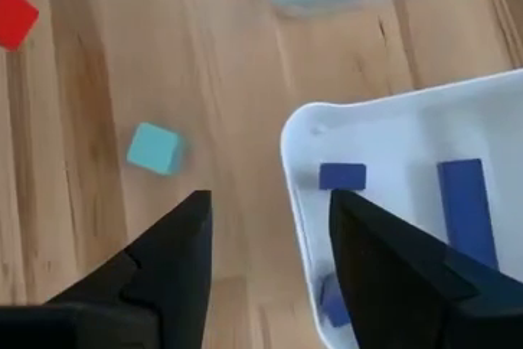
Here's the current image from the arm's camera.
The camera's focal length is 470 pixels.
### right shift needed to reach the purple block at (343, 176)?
Yes

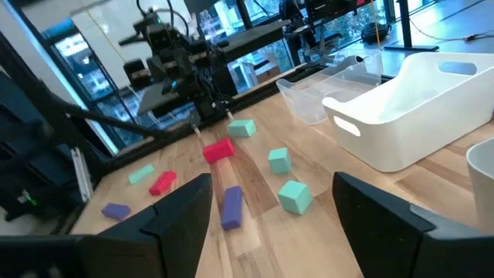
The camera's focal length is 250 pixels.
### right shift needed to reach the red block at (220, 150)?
No

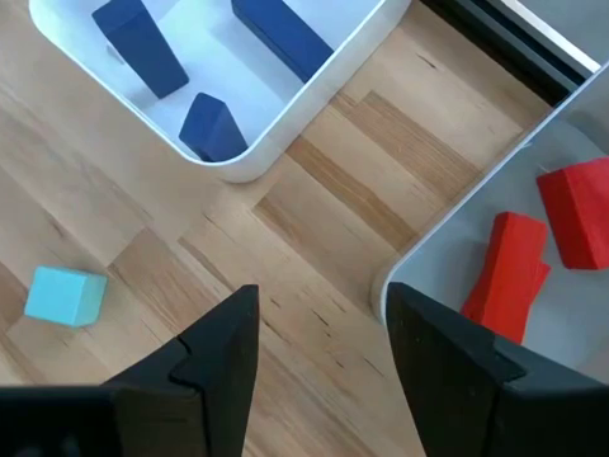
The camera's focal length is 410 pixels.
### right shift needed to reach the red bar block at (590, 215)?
Yes

